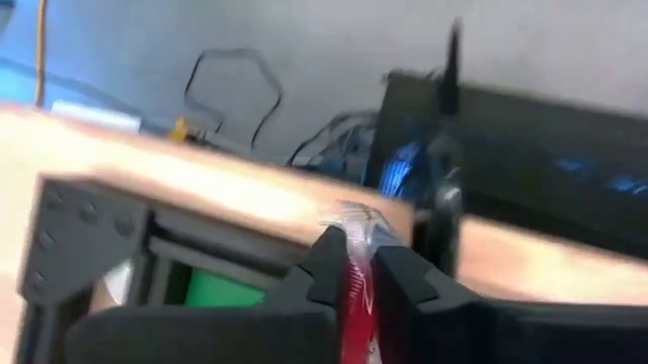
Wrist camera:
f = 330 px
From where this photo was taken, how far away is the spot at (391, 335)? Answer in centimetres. around 7.1cm
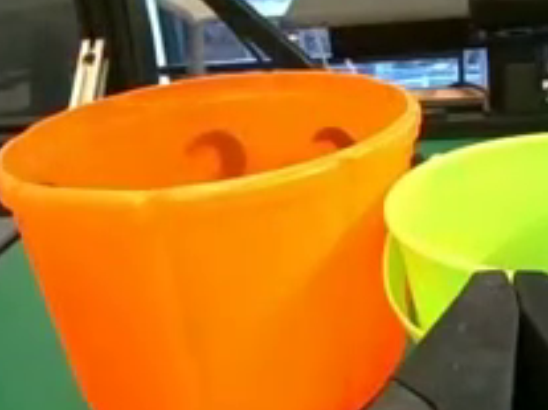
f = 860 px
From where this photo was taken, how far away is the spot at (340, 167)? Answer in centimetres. around 31.7cm
